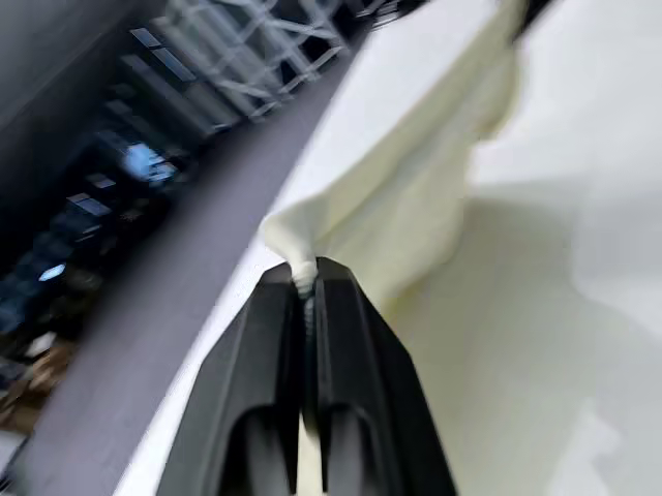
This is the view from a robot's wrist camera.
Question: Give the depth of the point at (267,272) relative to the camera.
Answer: Around 8.0 cm.

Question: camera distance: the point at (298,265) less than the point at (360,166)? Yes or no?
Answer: Yes.

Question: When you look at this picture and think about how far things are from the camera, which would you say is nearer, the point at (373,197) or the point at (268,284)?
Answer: The point at (268,284).

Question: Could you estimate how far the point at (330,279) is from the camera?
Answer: Around 7.4 cm.

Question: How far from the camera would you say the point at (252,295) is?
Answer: Around 6.9 cm.

